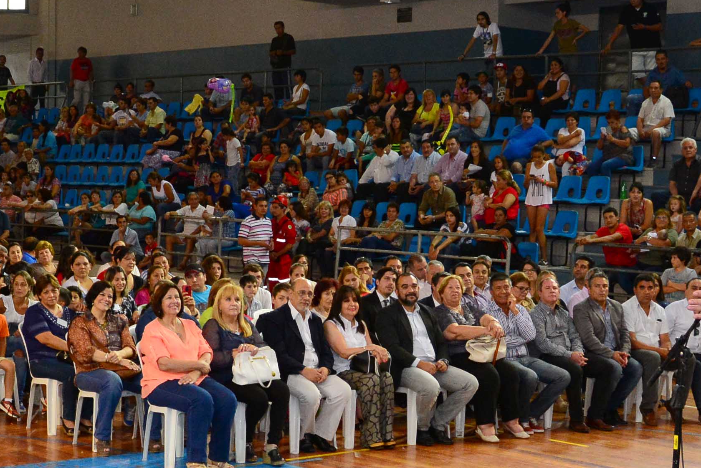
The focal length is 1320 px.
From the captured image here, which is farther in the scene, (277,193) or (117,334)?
(277,193)

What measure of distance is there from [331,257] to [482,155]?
2.61 meters

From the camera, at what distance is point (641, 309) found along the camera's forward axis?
12065 mm

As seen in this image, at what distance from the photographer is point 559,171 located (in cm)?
1709

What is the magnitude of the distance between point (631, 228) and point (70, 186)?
423 inches

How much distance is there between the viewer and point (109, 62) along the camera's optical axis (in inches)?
1005

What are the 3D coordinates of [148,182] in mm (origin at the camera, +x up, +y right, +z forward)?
(780, -3066, 20008)

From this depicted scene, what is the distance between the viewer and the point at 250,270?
1120cm

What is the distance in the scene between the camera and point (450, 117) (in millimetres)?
18694

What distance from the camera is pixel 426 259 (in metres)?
12.7

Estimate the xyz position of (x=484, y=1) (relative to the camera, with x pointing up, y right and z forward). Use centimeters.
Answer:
(342, 195, 2032)

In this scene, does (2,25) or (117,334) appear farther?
(2,25)

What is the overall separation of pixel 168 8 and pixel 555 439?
1565 cm

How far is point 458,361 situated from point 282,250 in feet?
20.2

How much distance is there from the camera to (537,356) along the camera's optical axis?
1130 centimetres

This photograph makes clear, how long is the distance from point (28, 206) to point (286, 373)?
11345 millimetres

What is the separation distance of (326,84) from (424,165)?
4.59 meters

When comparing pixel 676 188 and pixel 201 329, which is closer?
pixel 201 329

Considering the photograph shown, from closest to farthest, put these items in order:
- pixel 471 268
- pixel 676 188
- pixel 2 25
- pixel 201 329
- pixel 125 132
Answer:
pixel 201 329
pixel 471 268
pixel 676 188
pixel 125 132
pixel 2 25

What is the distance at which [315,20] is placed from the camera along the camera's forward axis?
2242 centimetres

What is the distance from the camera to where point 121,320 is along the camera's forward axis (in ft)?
32.4

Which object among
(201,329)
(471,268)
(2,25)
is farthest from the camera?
(2,25)

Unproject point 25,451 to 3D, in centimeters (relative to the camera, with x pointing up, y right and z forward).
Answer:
(-153, -229, 913)
